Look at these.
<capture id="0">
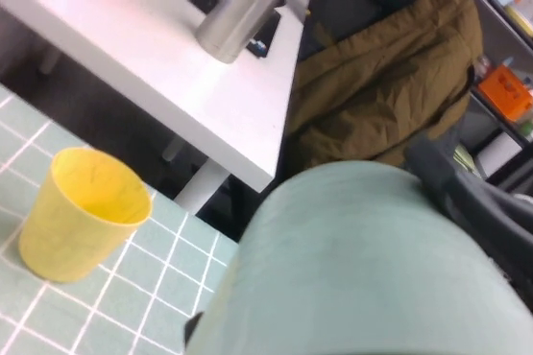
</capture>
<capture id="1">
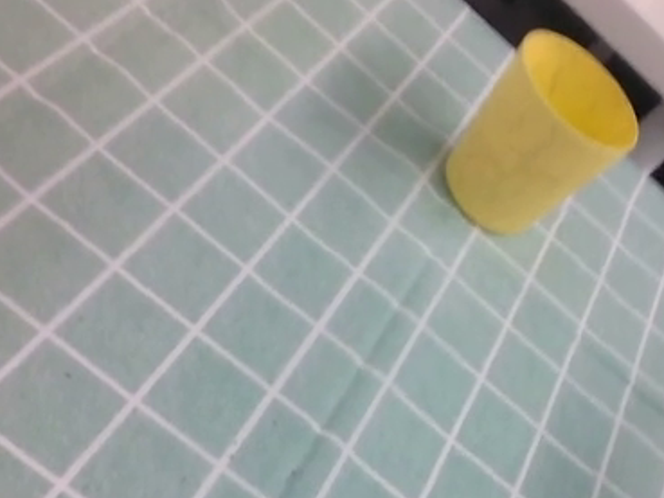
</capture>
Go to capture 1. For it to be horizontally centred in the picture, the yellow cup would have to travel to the left.
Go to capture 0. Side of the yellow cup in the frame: left.
